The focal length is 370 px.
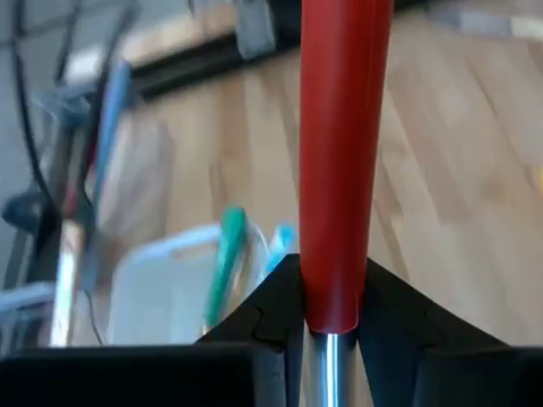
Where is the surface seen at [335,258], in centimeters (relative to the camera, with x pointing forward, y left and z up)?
(7.6, -1.3, -1.2)

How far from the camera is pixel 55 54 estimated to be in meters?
2.530

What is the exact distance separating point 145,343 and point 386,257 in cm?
23.0

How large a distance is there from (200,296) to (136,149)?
9.74 inches

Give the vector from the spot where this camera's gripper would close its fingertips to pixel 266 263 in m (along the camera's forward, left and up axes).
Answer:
(0.185, 0.021, -0.028)

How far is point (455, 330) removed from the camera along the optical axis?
0.200 ft

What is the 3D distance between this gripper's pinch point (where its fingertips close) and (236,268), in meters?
0.200

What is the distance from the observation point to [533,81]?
14.50 inches

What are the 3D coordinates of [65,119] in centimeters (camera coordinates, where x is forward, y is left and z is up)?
(57.2, 31.1, 12.7)

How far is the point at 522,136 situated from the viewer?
346 millimetres

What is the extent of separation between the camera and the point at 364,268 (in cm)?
8.1

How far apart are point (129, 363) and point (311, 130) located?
50mm

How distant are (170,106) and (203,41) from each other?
0.119m

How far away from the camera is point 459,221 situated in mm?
329

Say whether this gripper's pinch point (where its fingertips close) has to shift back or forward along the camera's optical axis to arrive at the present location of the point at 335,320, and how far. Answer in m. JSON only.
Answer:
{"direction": "back", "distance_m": 0.027}

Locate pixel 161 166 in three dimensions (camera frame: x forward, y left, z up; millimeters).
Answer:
(484, 142, 47)

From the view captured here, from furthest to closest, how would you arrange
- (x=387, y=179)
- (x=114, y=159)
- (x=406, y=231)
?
(x=114, y=159)
(x=387, y=179)
(x=406, y=231)

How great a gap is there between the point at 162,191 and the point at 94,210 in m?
0.089

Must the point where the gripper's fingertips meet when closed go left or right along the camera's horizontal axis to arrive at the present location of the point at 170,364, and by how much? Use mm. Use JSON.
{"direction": "left", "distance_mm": 27}

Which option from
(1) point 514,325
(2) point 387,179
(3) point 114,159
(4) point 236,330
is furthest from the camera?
(3) point 114,159

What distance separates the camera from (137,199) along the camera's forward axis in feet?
1.545

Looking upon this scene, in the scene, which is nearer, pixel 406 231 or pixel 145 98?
pixel 406 231

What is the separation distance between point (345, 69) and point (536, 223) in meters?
0.330

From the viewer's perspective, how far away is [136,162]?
0.504 meters

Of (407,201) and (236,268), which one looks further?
(407,201)

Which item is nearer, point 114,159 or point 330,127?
point 330,127

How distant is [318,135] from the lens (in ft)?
0.225
